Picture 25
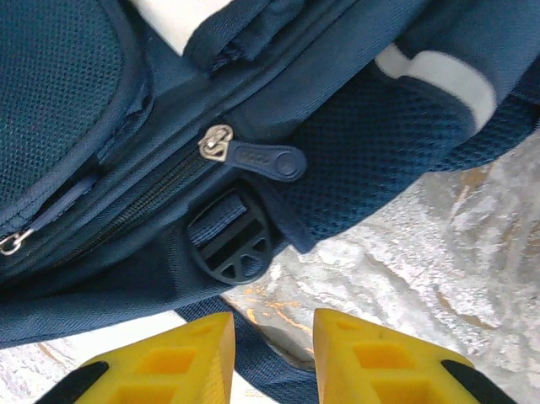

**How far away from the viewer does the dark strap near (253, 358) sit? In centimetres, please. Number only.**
18.8

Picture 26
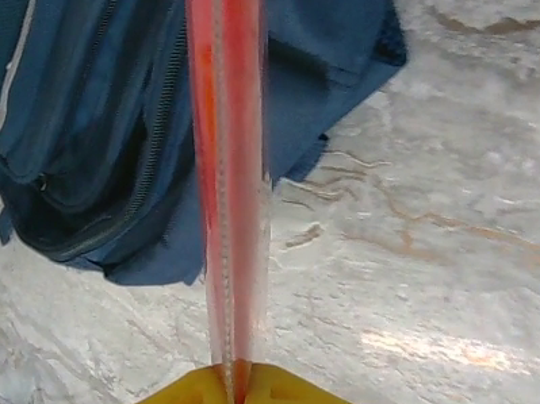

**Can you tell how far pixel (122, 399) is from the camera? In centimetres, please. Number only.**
40.2

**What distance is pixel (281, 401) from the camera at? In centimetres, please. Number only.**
7.9

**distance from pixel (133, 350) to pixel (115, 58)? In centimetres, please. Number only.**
23.4

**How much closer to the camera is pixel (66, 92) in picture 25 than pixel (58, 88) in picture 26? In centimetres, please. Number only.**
12.0

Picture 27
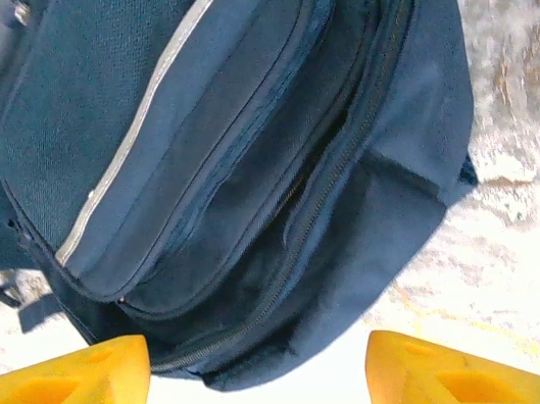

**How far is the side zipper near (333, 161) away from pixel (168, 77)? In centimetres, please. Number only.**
8.8

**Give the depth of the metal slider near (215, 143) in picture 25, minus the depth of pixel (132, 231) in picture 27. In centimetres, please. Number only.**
-9.5

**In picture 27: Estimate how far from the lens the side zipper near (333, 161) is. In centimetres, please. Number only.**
16.5

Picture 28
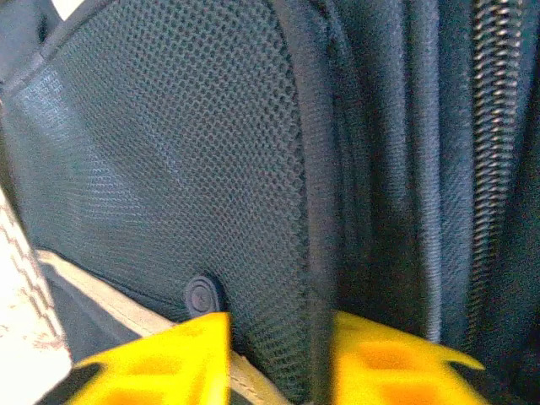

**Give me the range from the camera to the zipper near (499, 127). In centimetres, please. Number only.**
7.6

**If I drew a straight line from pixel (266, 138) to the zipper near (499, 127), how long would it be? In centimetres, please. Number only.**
5.4

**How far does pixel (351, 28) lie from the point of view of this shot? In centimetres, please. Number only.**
7.4

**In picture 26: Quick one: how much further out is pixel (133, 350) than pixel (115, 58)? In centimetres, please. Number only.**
15.9

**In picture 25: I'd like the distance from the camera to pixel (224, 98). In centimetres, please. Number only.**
13.0

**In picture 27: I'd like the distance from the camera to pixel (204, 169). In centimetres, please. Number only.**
19.6

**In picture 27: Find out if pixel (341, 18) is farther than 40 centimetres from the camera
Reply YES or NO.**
NO.

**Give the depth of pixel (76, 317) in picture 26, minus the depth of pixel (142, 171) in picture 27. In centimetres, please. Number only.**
21.7

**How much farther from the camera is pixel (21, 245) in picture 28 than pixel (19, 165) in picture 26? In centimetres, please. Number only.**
17.8

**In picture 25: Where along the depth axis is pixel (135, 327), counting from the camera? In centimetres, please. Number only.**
19.5

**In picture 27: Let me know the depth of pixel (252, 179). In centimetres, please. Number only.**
19.9

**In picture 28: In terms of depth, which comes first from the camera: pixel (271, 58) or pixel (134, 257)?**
pixel (271, 58)

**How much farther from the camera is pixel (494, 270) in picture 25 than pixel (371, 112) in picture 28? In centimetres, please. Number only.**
9.8

